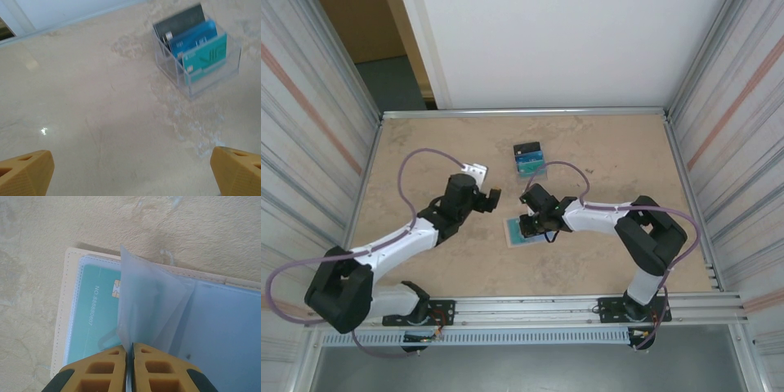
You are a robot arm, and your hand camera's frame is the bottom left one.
Give the end-effector-frame move to the card holder at (x=222, y=326), all three parts.
The end effector reaches the card holder at (x=222, y=326) with its fingertips after moving 4.8 cm to the right, 1.9 cm up and 0.2 cm back.

